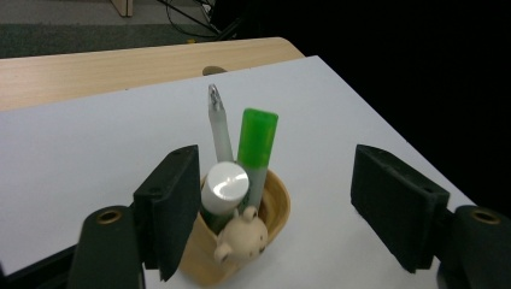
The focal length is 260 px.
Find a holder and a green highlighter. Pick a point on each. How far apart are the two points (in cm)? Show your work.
Holder: at (207, 272), depth ~ 19.3 cm
Green highlighter: at (259, 119), depth ~ 17.4 cm
Difference in the image plane ~ 11.8 cm
Depth difference = 19.3 - 17.4 = 1.9 cm
Straight-line distance = sqrt(difference in the image plane**2 + depth difference**2) = sqrt(11.8**2 + 1.9**2) = 12.0 cm
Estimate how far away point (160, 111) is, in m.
0.31
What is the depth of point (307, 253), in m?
0.27
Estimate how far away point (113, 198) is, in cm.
23.1
